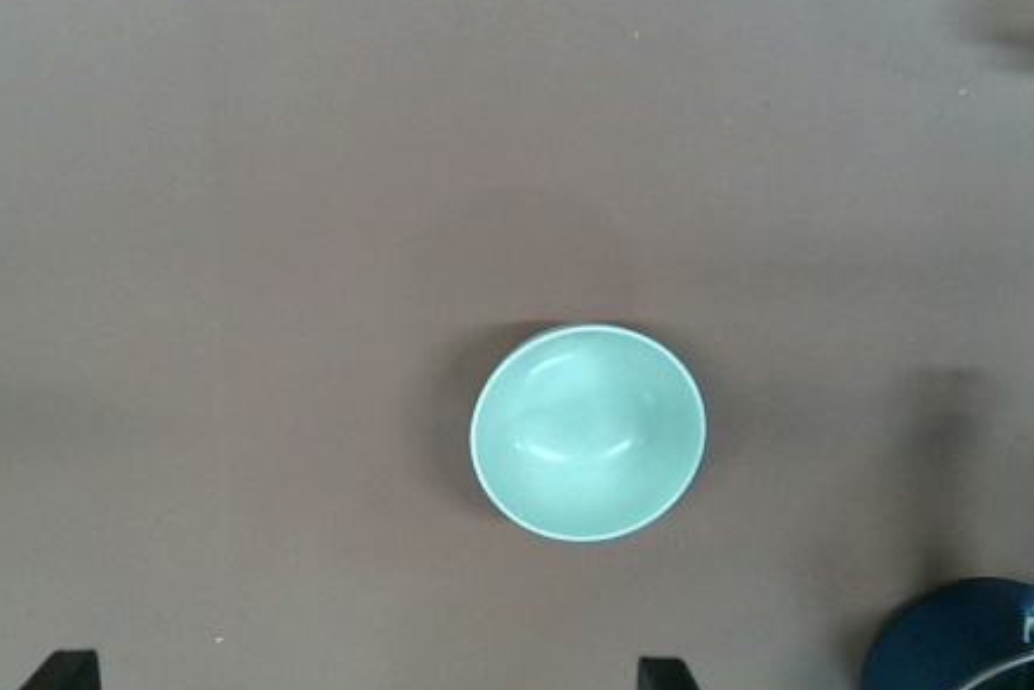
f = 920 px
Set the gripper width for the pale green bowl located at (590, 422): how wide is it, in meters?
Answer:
0.135 meters
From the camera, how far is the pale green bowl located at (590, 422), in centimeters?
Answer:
56.7 centimeters
